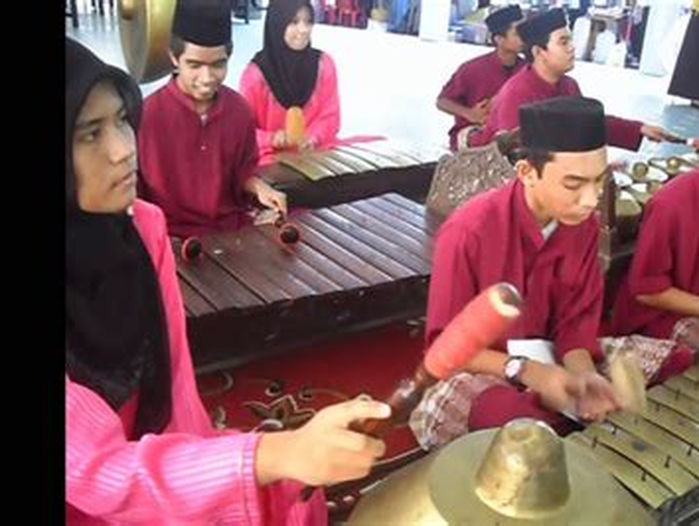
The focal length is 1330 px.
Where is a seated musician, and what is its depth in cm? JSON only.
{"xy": [542, 271], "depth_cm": 359.1}
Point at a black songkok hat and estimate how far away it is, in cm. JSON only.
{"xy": [563, 125], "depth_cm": 341.7}
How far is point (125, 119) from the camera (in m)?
3.21
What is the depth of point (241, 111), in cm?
361.7
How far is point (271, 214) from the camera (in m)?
3.86
